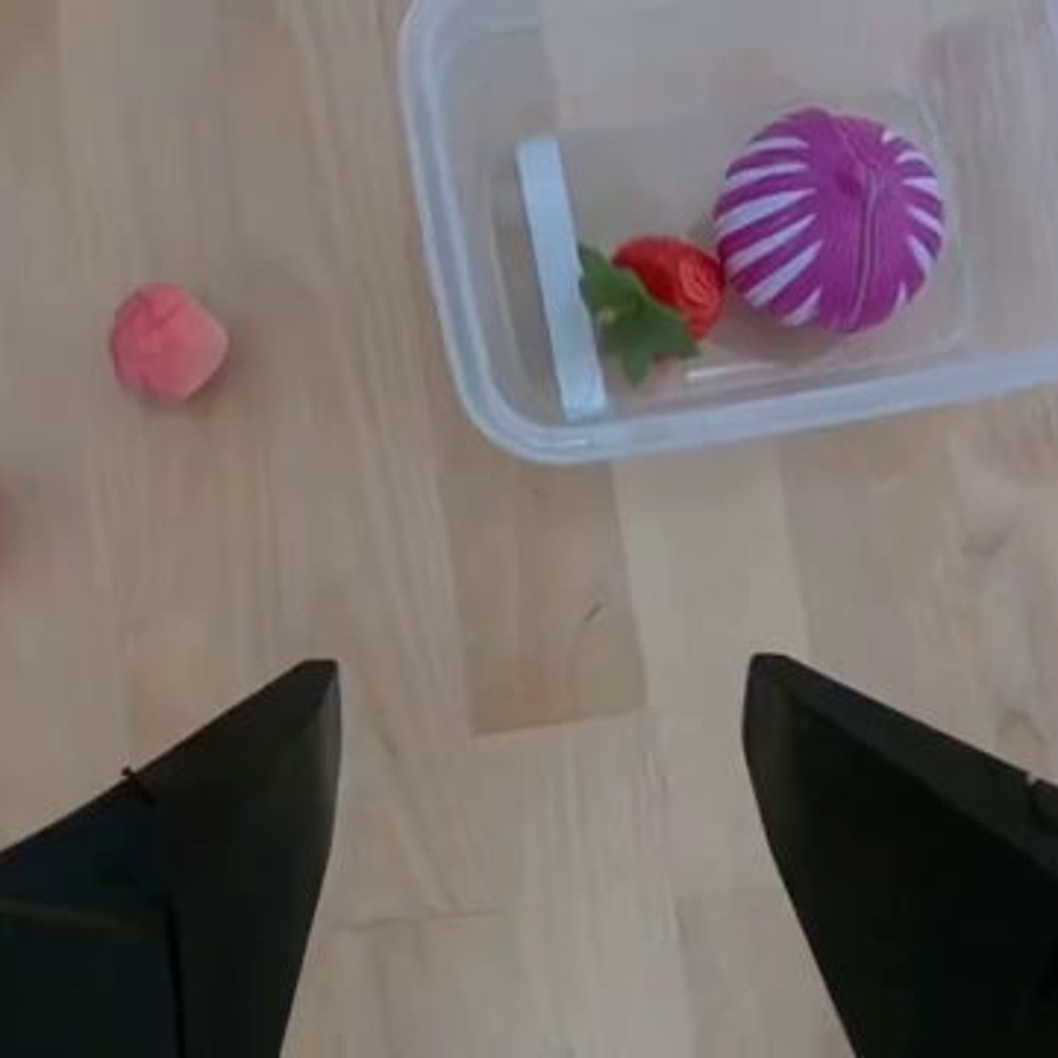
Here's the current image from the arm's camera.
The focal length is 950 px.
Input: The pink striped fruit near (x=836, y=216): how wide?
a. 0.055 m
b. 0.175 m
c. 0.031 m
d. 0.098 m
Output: a
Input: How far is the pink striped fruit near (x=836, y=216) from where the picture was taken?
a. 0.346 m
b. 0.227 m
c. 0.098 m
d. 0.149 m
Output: b
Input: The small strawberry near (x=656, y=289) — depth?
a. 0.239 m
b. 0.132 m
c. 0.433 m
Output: a
